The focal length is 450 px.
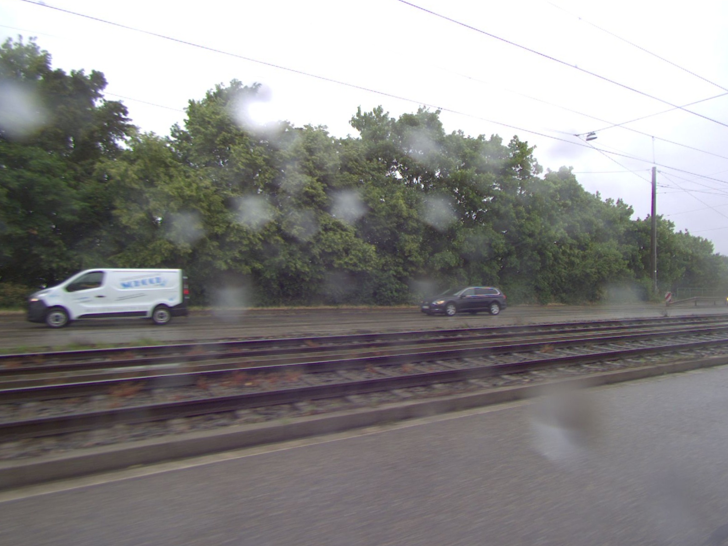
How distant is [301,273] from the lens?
25907 millimetres

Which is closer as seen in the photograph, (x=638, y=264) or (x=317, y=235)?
(x=317, y=235)

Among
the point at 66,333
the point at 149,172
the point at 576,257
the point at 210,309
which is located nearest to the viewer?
the point at 66,333

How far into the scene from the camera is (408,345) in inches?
344

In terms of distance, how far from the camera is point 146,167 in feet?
76.4

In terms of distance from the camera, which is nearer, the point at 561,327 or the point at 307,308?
the point at 561,327

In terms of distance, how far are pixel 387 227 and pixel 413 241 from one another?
1.83m

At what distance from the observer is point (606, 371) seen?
22.5ft

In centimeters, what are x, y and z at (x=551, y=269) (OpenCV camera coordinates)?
(1428, -25, 3467)

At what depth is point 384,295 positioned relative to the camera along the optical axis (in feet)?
91.9

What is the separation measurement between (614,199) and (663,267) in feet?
28.1

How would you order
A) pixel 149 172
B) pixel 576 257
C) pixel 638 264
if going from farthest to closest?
pixel 638 264, pixel 576 257, pixel 149 172

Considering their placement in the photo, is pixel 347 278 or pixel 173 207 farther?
pixel 347 278

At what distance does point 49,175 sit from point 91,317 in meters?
8.70

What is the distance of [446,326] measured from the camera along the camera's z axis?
12521 millimetres

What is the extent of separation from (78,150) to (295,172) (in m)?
11.8

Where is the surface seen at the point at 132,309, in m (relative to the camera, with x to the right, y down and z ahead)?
(-7.99, 1.20, 15.45)

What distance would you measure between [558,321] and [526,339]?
5.95 m

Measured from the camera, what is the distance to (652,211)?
44.2 meters

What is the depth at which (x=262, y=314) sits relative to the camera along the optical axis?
2519 cm

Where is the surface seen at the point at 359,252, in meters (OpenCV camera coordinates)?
(-0.26, -1.13, 25.98)

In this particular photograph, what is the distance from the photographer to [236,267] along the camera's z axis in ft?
79.9

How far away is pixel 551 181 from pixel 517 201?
530 cm
